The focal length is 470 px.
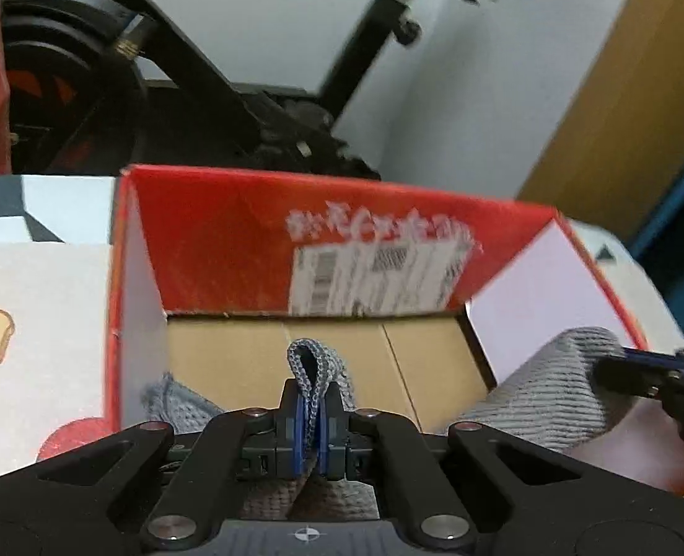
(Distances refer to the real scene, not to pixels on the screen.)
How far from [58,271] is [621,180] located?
0.817 metres

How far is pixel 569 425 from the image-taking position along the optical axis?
206 mm

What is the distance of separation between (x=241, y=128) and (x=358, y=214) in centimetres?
57.4

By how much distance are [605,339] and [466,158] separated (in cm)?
76.9

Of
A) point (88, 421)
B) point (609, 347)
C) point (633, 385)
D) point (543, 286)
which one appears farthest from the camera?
point (543, 286)

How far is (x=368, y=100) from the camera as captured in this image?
3.766 feet

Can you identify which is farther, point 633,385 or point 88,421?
point 88,421

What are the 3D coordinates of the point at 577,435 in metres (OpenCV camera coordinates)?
(0.122, 0.080, 0.206)

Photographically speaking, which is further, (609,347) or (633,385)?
(609,347)

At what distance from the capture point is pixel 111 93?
0.678 meters

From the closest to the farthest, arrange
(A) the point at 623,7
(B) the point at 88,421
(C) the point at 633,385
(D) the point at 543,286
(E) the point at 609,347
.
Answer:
(C) the point at 633,385
(E) the point at 609,347
(B) the point at 88,421
(D) the point at 543,286
(A) the point at 623,7

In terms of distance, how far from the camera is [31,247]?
0.989 feet

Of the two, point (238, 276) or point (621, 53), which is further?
point (621, 53)

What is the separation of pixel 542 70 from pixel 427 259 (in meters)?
0.595

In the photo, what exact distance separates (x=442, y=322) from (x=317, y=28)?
845mm

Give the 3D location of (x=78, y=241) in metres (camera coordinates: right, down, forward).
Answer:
(-0.206, -0.029, 0.323)

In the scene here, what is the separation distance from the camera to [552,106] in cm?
68.4

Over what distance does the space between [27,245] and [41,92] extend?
521 mm

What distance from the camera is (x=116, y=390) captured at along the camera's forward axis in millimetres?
137

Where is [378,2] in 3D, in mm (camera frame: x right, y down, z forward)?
(70, -477, 701)

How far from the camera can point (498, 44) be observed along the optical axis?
811 millimetres

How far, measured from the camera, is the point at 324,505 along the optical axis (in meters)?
0.136

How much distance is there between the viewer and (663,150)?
25.79 inches
